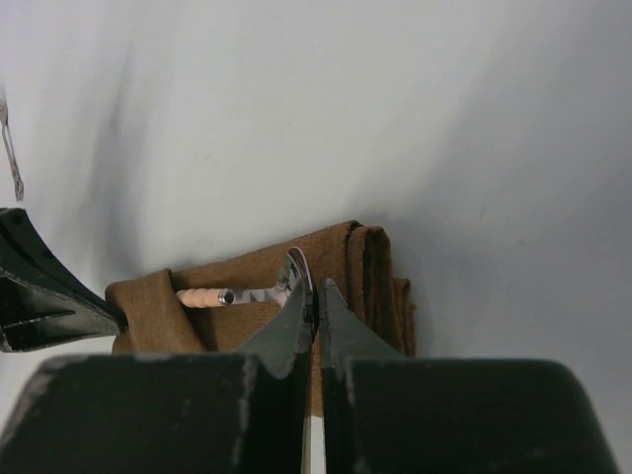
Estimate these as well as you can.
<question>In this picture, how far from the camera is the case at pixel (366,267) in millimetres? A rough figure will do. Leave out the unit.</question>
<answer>182</answer>
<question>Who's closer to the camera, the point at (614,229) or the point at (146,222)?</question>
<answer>point at (614,229)</answer>
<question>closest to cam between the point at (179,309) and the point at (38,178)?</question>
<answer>point at (179,309)</answer>
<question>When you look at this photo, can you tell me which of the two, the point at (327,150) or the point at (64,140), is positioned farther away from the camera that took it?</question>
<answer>point at (64,140)</answer>
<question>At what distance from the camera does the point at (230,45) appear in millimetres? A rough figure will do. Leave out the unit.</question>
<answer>280</answer>
